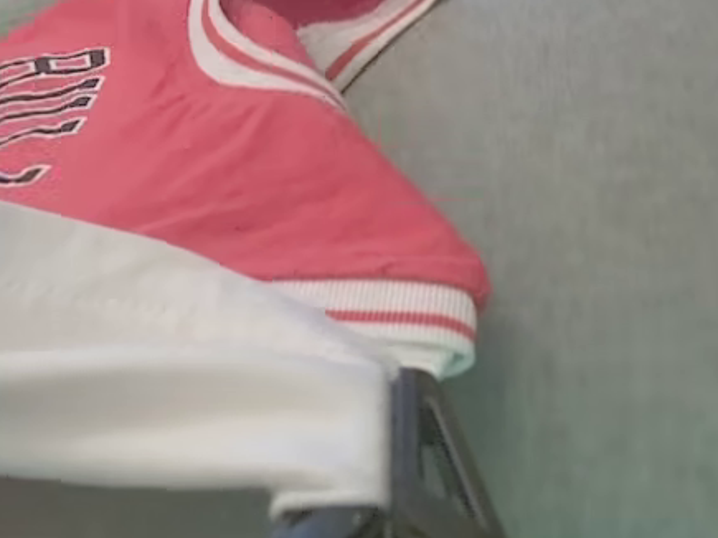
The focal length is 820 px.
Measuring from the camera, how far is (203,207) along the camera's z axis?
0.612 feet

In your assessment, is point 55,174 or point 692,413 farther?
point 55,174

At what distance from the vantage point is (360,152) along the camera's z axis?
19.0cm

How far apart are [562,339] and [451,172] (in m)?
0.064

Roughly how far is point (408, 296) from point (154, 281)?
0.046 m

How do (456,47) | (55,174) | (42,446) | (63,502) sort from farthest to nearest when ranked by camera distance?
(456,47) → (55,174) → (63,502) → (42,446)

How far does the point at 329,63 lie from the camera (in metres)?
0.268

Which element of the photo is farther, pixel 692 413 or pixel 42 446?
pixel 692 413

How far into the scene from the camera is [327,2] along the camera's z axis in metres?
0.288

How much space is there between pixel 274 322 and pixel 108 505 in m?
0.079

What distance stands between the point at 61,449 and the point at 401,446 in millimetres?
55

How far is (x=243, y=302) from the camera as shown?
0.118 metres

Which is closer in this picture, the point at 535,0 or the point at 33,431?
the point at 33,431

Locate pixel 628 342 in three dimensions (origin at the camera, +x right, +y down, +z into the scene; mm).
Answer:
(53, 14, 158)

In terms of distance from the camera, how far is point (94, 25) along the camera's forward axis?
0.308 meters

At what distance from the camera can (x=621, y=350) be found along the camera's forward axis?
0.513 feet

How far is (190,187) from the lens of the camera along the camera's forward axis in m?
0.192

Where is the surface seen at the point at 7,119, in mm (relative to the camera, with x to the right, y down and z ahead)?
(-114, -48, 270)

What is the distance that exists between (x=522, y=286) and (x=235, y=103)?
90mm

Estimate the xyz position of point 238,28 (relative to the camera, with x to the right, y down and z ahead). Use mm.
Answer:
(-36, -71, 248)

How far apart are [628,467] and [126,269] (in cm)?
9.1

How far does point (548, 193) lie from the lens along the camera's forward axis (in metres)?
0.194

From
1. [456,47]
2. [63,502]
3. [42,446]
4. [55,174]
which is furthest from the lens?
[456,47]
